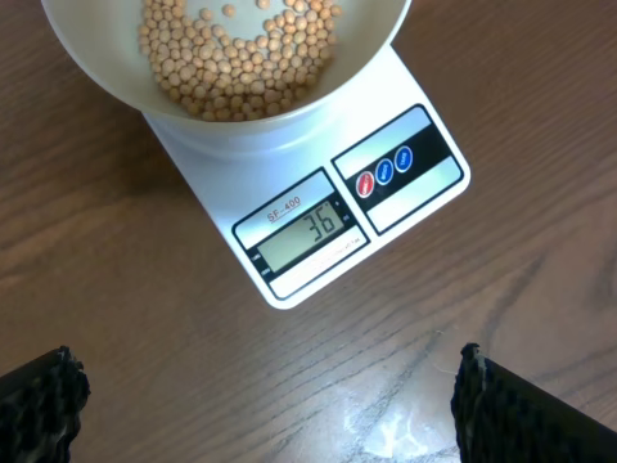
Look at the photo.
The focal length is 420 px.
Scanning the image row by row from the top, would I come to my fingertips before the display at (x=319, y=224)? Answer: No
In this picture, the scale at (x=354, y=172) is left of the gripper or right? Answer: Right
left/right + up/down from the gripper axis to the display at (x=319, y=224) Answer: 0.029 metres right and 0.035 metres down
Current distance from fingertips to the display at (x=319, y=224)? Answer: 0.165 metres
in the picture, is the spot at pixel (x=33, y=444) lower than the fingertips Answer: Yes
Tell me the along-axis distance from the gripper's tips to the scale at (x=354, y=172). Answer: 0.174 metres
